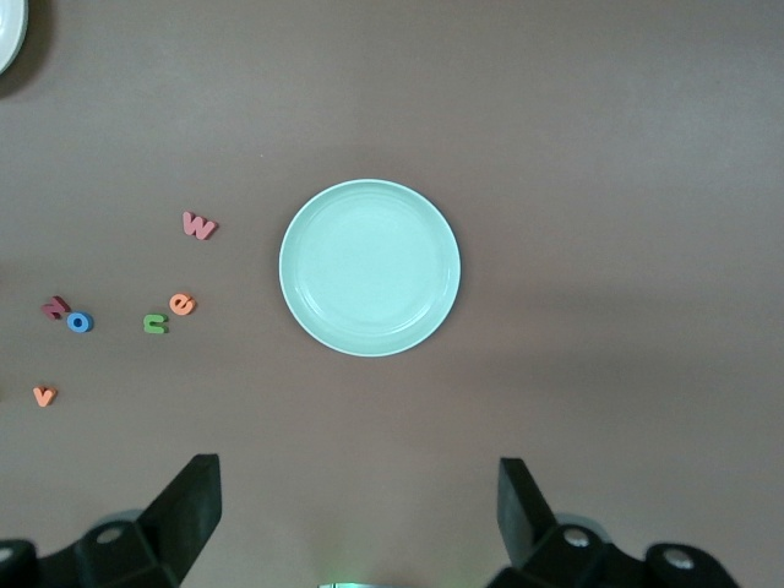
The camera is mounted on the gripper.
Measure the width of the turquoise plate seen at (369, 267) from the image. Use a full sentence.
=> The true width of the turquoise plate seen at (369, 267) is 0.198 m.
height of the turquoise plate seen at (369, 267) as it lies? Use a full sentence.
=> In this pose, the height of the turquoise plate seen at (369, 267) is 0.021 m.
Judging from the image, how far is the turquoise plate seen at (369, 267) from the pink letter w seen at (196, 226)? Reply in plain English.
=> Straight-line distance, the turquoise plate seen at (369, 267) to the pink letter w seen at (196, 226): 0.201 m.
